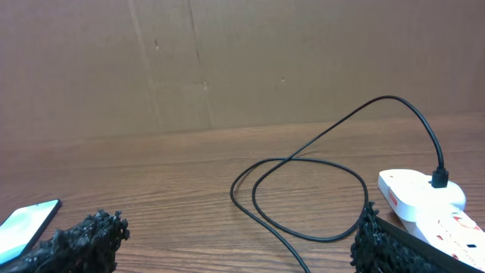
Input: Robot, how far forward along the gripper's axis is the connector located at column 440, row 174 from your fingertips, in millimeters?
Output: about 156 mm
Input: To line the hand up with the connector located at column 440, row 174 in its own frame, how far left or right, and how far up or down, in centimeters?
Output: right 21.9 cm, down 7.9 cm
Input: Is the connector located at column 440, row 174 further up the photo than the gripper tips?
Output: yes
